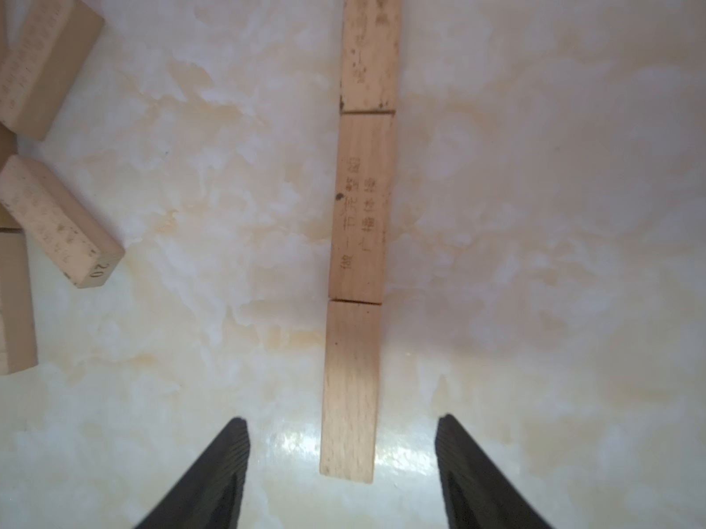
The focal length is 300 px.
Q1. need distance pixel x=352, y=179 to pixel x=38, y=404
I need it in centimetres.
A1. 22.8cm

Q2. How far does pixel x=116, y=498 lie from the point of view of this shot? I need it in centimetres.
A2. 16.6cm

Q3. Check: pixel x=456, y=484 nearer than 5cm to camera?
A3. no

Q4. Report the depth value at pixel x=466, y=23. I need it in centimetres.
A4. 13.4cm

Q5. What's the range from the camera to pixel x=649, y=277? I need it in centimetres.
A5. 13.0cm

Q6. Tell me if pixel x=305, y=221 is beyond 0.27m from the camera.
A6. no

